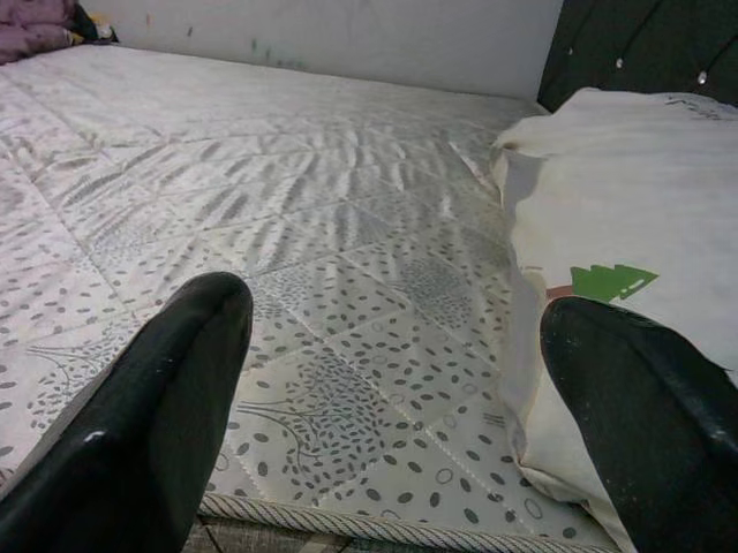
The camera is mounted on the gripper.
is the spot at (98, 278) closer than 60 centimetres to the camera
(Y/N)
Y.
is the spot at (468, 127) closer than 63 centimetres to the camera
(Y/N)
N.
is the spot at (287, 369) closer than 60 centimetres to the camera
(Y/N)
Y.
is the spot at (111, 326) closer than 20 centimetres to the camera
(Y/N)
N.
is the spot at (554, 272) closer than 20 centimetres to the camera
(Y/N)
N.
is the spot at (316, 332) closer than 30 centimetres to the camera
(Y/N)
N.
